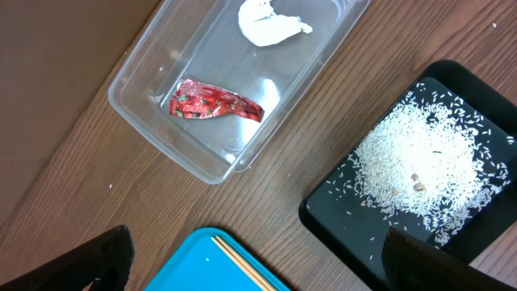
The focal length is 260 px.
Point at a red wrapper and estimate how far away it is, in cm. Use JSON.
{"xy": [202, 101], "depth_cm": 37.6}
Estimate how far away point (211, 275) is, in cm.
39.7
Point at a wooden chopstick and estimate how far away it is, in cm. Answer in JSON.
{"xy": [248, 270], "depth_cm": 38.3}
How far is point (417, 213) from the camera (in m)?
0.345
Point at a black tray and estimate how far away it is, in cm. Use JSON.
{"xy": [325, 217], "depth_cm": 36.8}
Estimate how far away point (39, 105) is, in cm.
37.6
